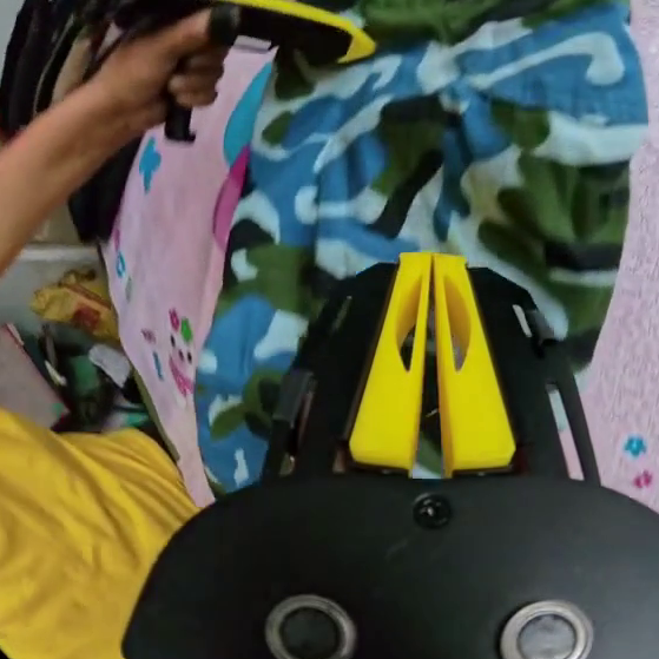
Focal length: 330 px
Depth of the spot at x=542, y=508 from the viewer? [mm] Tell me briefly.
=> 44 mm or so.
I'd like the distance from the camera to the spot at x=591, y=409. [mm] Tell me briefly.
=> Somewhere near 142 mm.
At what distance from the camera does the spot at x=638, y=190 appear? [mm] Tell me briefly.
=> I'd estimate 109 mm.
depth of the spot at x=324, y=502
[mm] Tell me briefly.
=> 55 mm, roughly.
